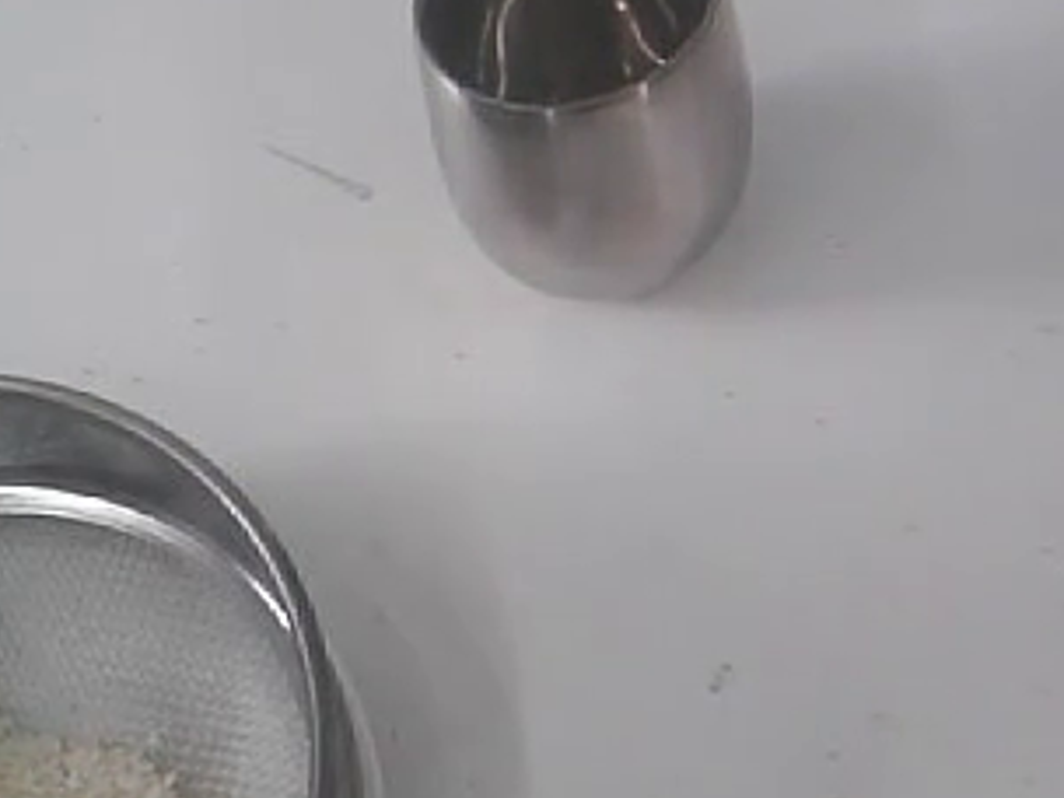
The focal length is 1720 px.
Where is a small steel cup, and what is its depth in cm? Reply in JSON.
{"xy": [572, 12], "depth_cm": 40.5}
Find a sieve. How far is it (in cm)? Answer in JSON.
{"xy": [12, 537], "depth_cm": 42.4}
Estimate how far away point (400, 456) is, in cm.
41.9
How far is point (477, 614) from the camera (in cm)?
39.6
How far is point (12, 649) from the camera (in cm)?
41.0
